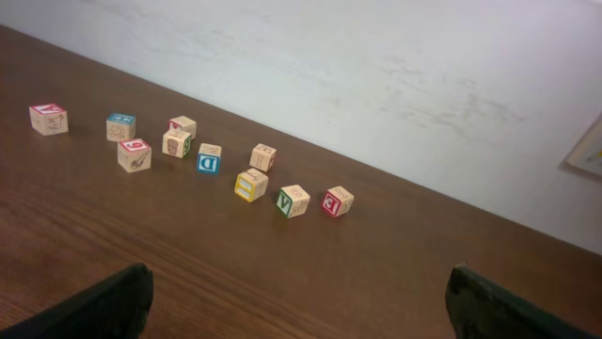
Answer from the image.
The cube at (134, 150) is approximately 3.9 cm in width.
The real-world distance between the cube at (134, 150) and the light-wood block at (337, 201) is approximately 27.1 cm.
The real width of the light-wood block at (337, 201) is roughly 3.9 cm.
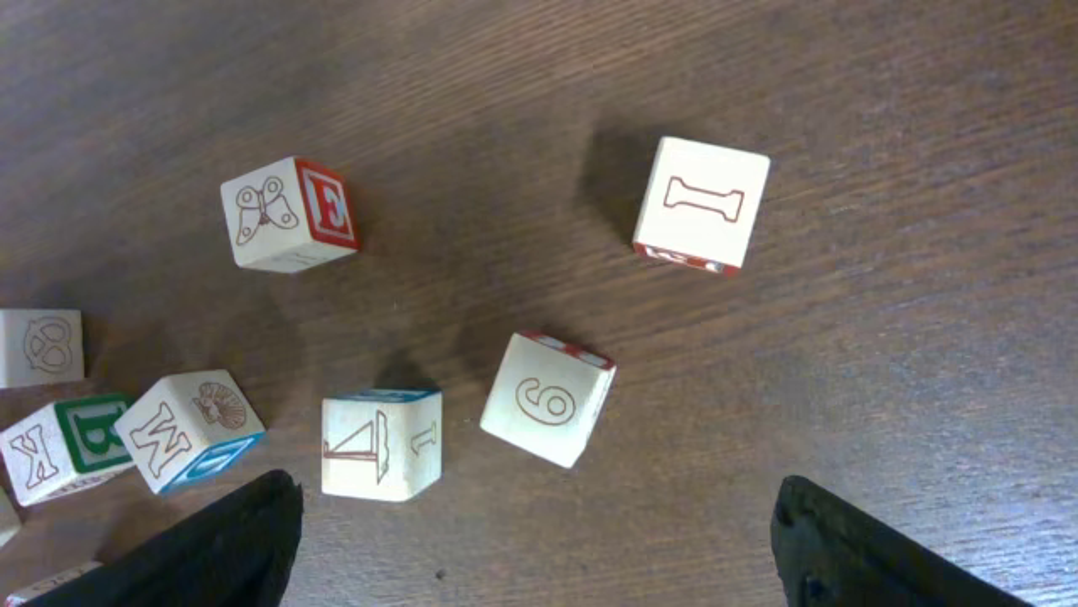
The block at (556, 378) is approximately 3.1 cm in width.
The real-world distance between the pale cube at (290, 220) and the block at (556, 378) is approximately 10.2 cm.
